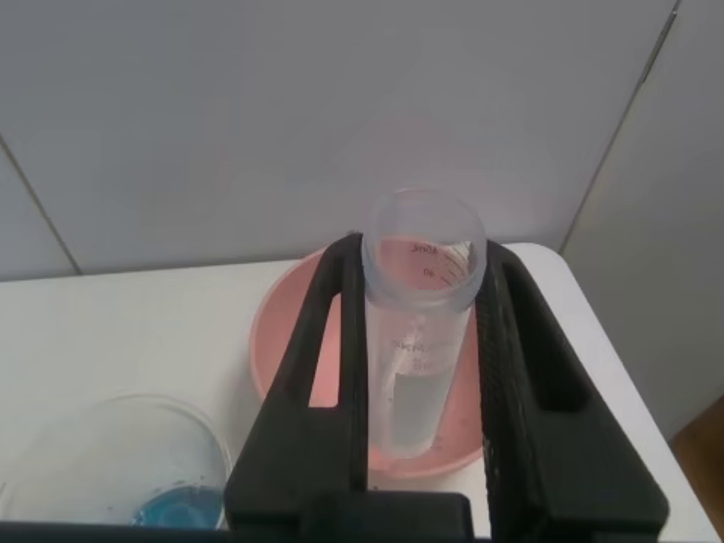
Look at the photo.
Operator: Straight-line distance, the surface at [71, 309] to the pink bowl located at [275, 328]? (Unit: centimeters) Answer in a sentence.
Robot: The Euclidean distance from the surface at [71, 309] to the pink bowl located at [275, 328] measures 17.8 centimeters.
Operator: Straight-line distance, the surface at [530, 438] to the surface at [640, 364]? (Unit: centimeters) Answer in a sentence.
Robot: The Euclidean distance from the surface at [530, 438] to the surface at [640, 364] measures 66.4 centimeters.
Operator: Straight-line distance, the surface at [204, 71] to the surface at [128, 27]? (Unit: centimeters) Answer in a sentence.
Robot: The Euclidean distance from the surface at [204, 71] to the surface at [128, 27] measures 4.1 centimeters.
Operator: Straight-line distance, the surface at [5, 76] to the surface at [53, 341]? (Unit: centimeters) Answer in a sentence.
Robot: The Euclidean distance from the surface at [5, 76] to the surface at [53, 341] measures 16.9 centimeters.
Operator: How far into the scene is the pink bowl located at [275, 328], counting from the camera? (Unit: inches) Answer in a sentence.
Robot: Seen from the camera, the pink bowl located at [275, 328] lies at a depth of 10.9 inches.
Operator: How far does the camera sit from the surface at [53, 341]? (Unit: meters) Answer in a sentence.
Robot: The surface at [53, 341] sits 0.337 meters from the camera.
